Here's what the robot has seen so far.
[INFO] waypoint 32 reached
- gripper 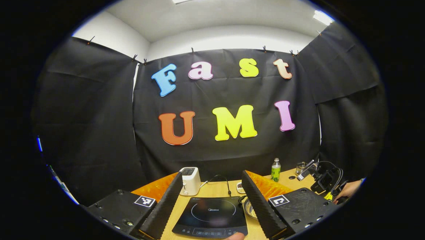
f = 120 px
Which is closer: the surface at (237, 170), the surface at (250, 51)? The surface at (237, 170)
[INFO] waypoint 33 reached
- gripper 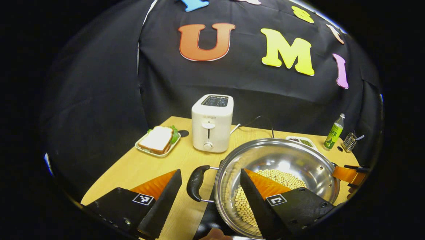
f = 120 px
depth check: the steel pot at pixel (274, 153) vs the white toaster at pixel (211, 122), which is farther The white toaster
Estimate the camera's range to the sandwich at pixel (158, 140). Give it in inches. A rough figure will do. 14 inches
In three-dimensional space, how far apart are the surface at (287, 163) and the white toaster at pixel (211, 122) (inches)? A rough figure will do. 10 inches
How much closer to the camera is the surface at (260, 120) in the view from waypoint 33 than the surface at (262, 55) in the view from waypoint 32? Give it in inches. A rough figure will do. 15 inches
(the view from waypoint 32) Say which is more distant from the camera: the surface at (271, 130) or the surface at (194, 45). The surface at (194, 45)
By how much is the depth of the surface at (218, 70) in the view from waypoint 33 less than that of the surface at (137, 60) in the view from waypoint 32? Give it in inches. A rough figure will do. 17 inches
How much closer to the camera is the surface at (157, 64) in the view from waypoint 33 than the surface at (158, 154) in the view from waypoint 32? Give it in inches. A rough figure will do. 12 inches
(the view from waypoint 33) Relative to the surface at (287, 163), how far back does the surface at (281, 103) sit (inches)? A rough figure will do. 13 inches
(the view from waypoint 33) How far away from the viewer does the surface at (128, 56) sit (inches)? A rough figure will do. 18 inches
